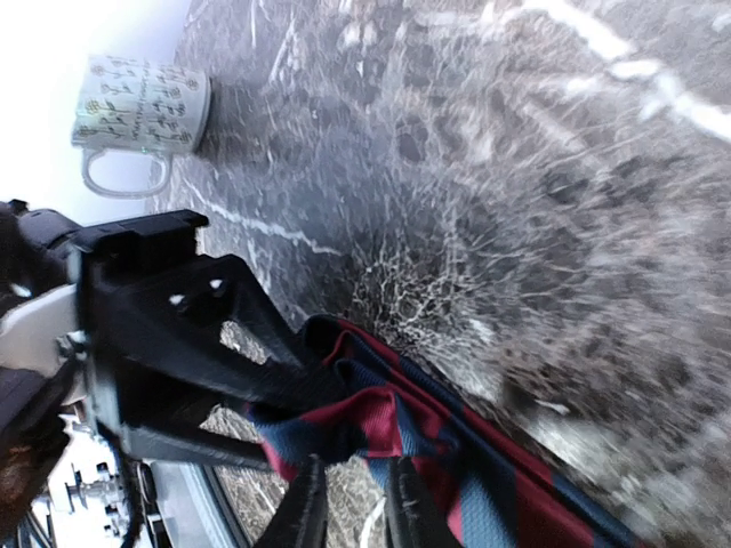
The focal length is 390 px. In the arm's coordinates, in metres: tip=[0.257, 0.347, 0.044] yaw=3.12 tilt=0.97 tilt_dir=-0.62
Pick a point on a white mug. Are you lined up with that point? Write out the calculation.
White mug: at (143, 107)
Spot straight below the gripper: (403, 455)
Offset right in the image ≈ -0.240 m
Offset up in the image ≈ 0.197 m
Image right, in the arm's axes = (cos(yaw), sin(yaw)) = (cos(3.12), sin(3.12)) = (-1.000, 0.022)
Image up, in the arm's axes = (-sin(yaw), cos(yaw)) = (-0.022, -1.000)
Move = offset right × image right + offset up × image up = -0.240 × (-1.000, 0.022) + 0.197 × (-0.022, -1.000) = (0.236, -0.202) m
New position = tip + move = (0.257, 0.347) + (0.236, -0.202) = (0.493, 0.145) m
Length of the move = √(0.236² + (-0.202)²) = 0.311 m
Lined up (within 0.02 m)? 0.311 ≥ 0.02, so no
